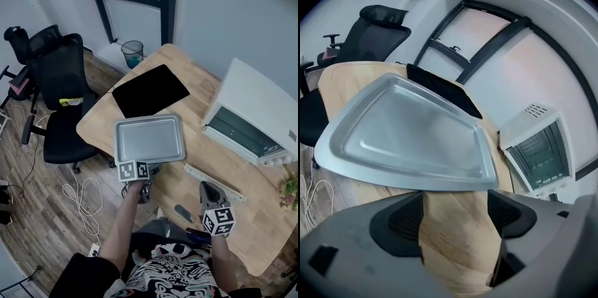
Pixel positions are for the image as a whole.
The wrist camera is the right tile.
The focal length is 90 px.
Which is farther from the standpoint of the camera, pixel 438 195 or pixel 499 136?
pixel 499 136

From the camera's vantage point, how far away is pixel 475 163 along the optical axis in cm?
20.2

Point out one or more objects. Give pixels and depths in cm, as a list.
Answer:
- tray (408, 136): 13.7 cm

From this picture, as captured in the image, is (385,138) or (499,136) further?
(499,136)

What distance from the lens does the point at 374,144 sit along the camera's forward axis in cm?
10.1

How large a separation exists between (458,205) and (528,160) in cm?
57.4

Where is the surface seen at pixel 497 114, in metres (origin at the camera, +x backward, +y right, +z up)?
(-0.805, 0.496, 0.364)

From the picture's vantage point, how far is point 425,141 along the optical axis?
0.510 feet

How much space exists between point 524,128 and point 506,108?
65.6 cm

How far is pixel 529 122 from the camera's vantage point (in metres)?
0.240

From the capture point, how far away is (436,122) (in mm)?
146

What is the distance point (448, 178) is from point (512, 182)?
0.928 feet

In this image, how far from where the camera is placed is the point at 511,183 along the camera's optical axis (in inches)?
10.27

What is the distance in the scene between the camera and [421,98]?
19.9cm

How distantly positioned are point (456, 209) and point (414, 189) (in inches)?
3.00

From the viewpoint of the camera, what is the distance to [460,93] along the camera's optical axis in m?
0.385

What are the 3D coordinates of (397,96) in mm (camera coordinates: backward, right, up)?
(-133, -93, 92)

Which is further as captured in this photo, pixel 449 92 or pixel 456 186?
pixel 449 92
